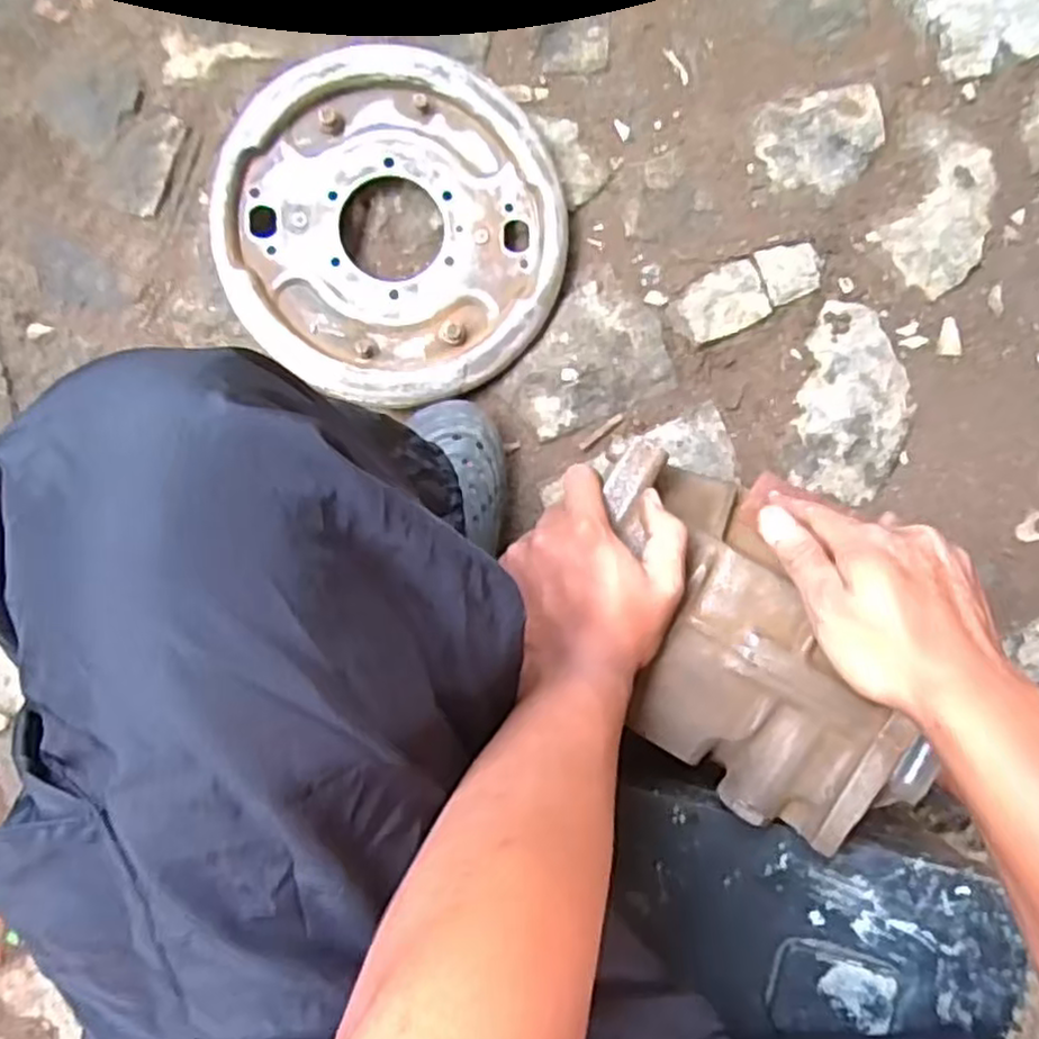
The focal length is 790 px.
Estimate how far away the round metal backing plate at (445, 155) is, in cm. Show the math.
Opposite edges: (389, 43), (389, 411)
Real span ~ 32.6 cm
Span in the image = 411 - 43 = 368 px
Depth = focal length * real span / span in the image = 790 * 32.6 / 368 = 70.0 cm
